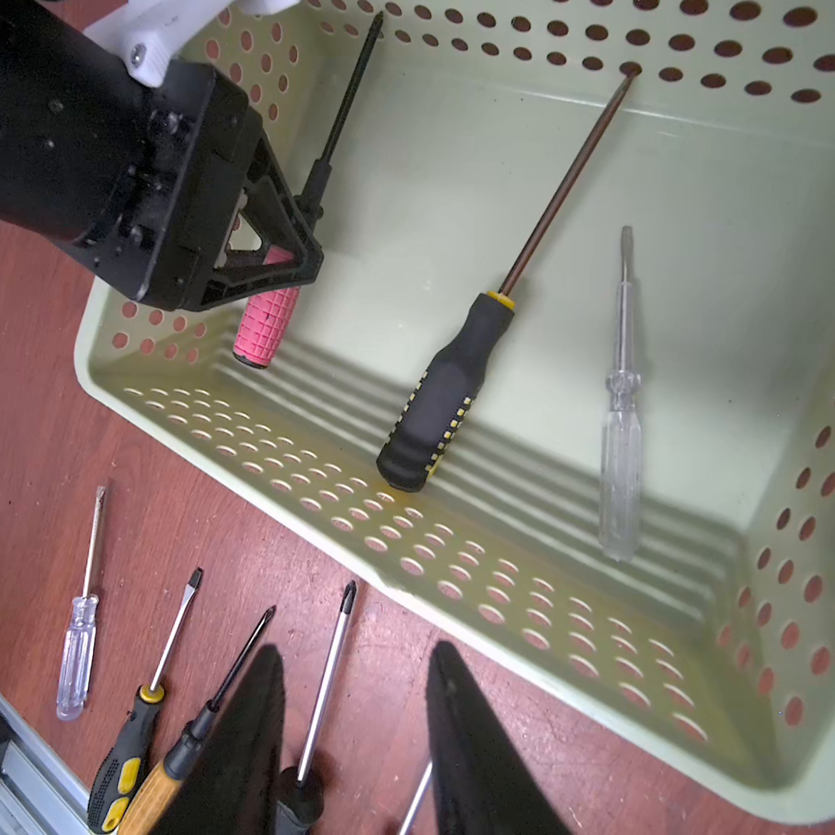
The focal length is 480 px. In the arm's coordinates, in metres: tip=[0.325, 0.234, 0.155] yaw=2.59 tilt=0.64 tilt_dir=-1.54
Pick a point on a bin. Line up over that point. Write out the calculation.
Bin: at (438, 565)
Going straight down, the gripper lands at: (460, 560)
Offset right in the image ≈ -0.007 m
Offset up in the image ≈ -0.001 m
Image right, in the arm's axes = (cos(yaw), sin(yaw)) = (cos(2.59), sin(2.59)) = (-0.852, 0.524)
Image up, in the arm's axes = (-sin(yaw), cos(yaw)) = (-0.524, -0.852)
Move = offset right × image right + offset up × image up = -0.007 × (-0.852, 0.524) + (-0.001) × (-0.524, -0.852) = (0.006, -0.003) m
New position = tip + move = (0.325, 0.234) + (0.006, -0.003) = (0.331, 0.231) m
Length of the move = √(0.006² + (-0.003)²) = 0.007 m
Lined up already (within 0.02 m)? 0.007 < 0.02, so yes
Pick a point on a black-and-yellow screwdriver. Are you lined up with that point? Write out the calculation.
Black-and-yellow screwdriver: at (438, 400)
Going straight down, the gripper lands at: (460, 560)
Offset right in the image ≈ -0.015 m
Offset up in the image ≈ 0.058 m
Image right, in the arm's axes = (cos(yaw), sin(yaw)) = (cos(2.59), sin(2.59)) = (-0.852, 0.524)
Image up, in the arm's axes = (-sin(yaw), cos(yaw)) = (-0.524, -0.852)
Move = offset right × image right + offset up × image up = -0.015 × (-0.852, 0.524) + 0.058 × (-0.524, -0.852) = (-0.018, -0.057) m
New position = tip + move = (0.325, 0.234) + (-0.018, -0.057) = (0.307, 0.177) m
Length of the move = √((-0.018)² + (-0.057)²) = 0.060 m
Lined up (within 0.02 m)? 0.060 ≥ 0.02, so no
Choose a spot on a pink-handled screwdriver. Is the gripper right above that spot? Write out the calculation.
Pink-handled screwdriver: at (267, 324)
Going straight down, the gripper lands at: (460, 560)
Offset right in the image ≈ -0.102 m
Offset up in the image ≈ 0.096 m
Image right, in the arm's axes = (cos(yaw), sin(yaw)) = (cos(2.59), sin(2.59)) = (-0.852, 0.524)
Image up, in the arm's axes = (-sin(yaw), cos(yaw)) = (-0.524, -0.852)
Move = offset right × image right + offset up × image up = -0.102 × (-0.852, 0.524) + 0.096 × (-0.524, -0.852) = (0.037, -0.135) m
New position = tip + move = (0.325, 0.234) + (0.037, -0.135) = (0.362, 0.099) m
Length of the move = √(0.037² + (-0.135)²) = 0.140 m
Lined up (within 0.02 m)? 0.140 ≥ 0.02, so no
